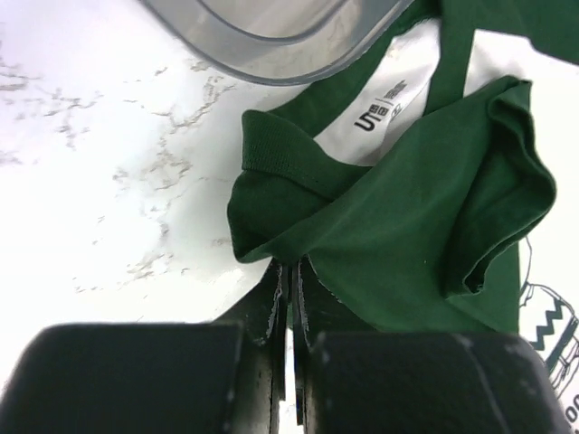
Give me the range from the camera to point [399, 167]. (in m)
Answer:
0.208 metres
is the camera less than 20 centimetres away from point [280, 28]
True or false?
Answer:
True
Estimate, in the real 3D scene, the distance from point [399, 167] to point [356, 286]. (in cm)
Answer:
7.5 centimetres
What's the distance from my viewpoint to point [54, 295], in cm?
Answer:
16.8 centimetres
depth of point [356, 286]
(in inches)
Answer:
8.3 inches
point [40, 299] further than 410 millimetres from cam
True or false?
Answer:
False
